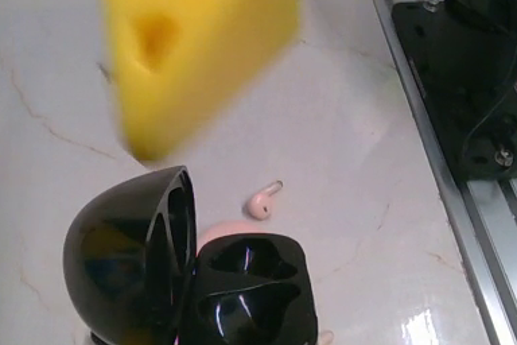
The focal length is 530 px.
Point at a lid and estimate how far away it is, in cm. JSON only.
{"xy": [131, 240], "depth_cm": 7.7}
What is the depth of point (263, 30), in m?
0.07
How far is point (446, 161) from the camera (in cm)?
37.0
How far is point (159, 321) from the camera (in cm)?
7.6
